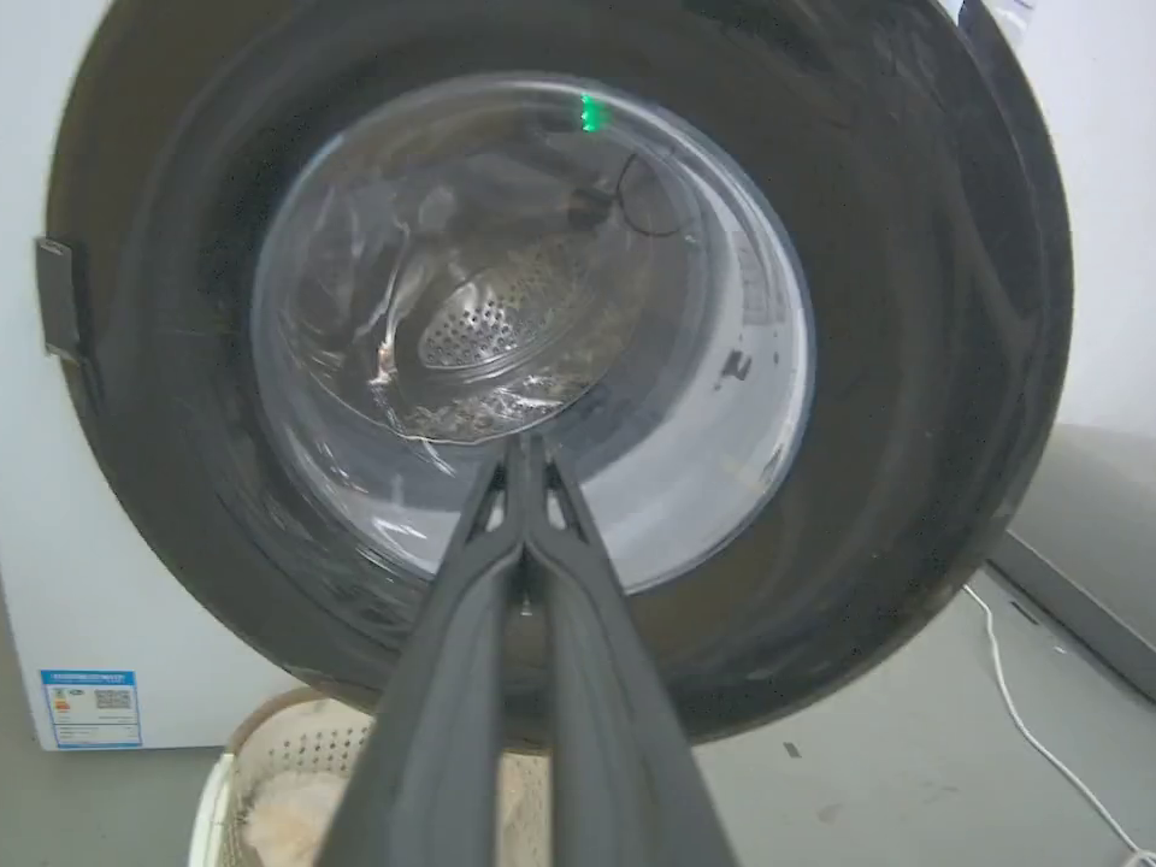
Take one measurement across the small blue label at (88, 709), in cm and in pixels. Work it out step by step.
Real span ≈ 7.2 cm
Endpoints: (48, 710), (137, 708)
Span in the image = √((137 - 48)² + (710 - 708)²) = 89 px
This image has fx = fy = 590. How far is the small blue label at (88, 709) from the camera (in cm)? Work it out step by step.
Depth = focal length · real span / span in the image = 590 · 7.2 / 89 = 47.7 cm
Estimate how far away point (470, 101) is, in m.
0.34
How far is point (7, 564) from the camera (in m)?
0.40
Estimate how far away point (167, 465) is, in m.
0.36
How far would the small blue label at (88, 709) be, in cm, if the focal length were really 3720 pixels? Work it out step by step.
Depth = focal length · real span / span in the image = 3720 · 7.2 / 89 = 300.9 cm
